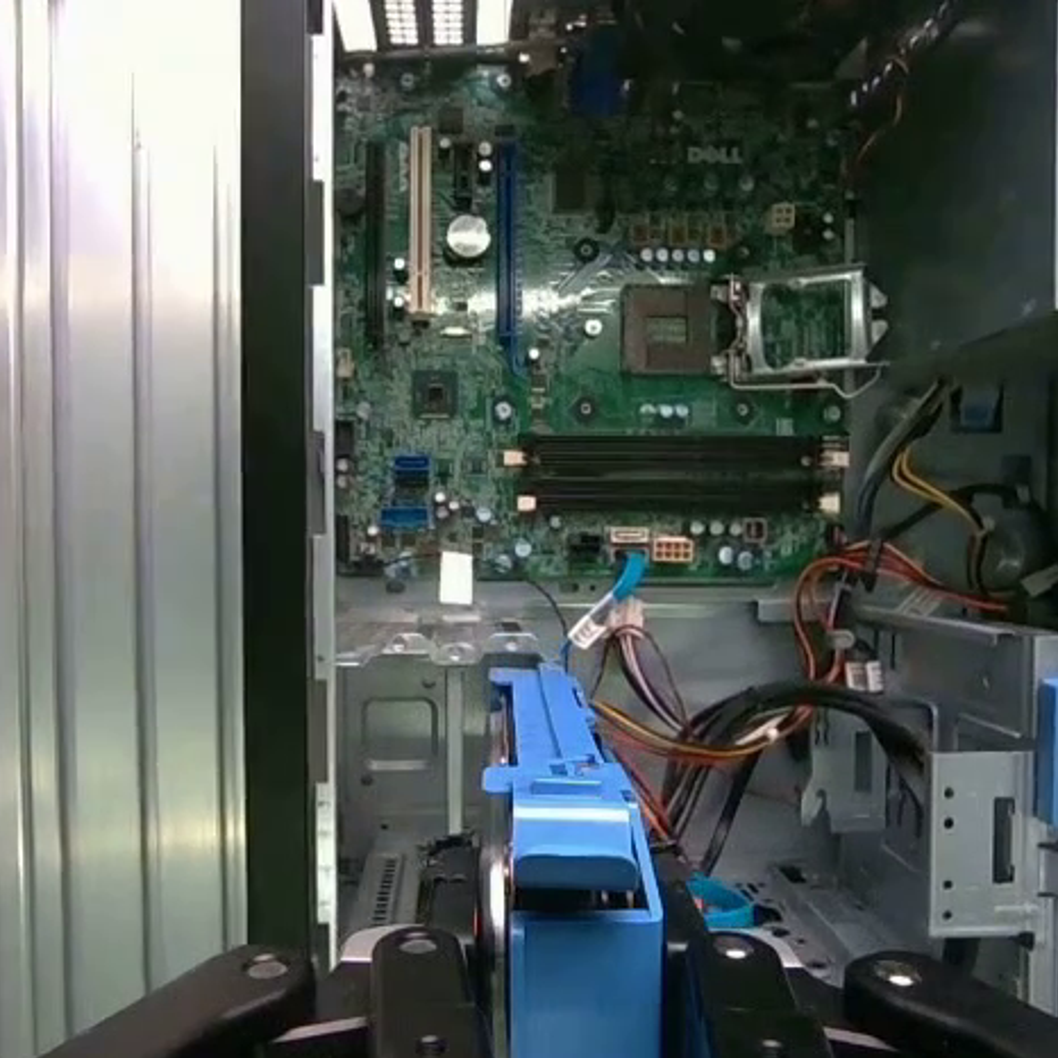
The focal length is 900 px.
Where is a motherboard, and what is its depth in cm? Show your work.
Position in the image: (548, 232)
Opposite edges: (589, 578), (596, 83)
Apparent size = √((596 − 589)² + (578 − 83)²) = 495 px
Actual size ≈ 23.2 cm
Depth = focal length × actual size ÷ apparent size = 900 × 23.2 ÷ 495 = 42.2 cm
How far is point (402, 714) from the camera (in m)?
0.44
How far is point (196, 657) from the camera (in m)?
0.44
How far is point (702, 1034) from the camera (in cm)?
9.5
